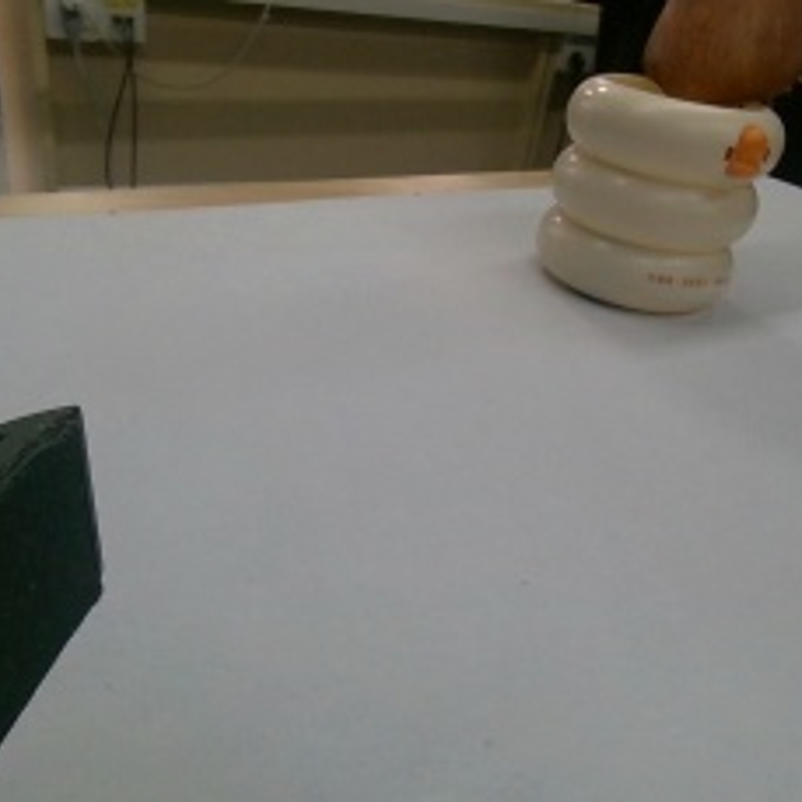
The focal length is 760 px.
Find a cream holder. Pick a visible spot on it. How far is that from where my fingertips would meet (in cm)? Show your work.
Where the fingertips would meet: pixel (456, 434), depth: about 11.2 cm
Cream holder: pixel (663, 162), depth: about 34.3 cm
Forward = object depth - fingertip depth = 34.3 - 11.2 = 23.1 cm
Right of the fingertips: about 11.4 cm
Down from the fingertips: about -11.9 cm
Straight-line distance = sqrt(forward^2 + right^2 + down^2) = sqrt(23.1^2 + 11.4^2 + (-11.9)^2) = 28.4 cm
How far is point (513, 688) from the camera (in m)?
0.180
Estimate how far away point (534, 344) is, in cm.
33.9
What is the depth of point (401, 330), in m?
0.333
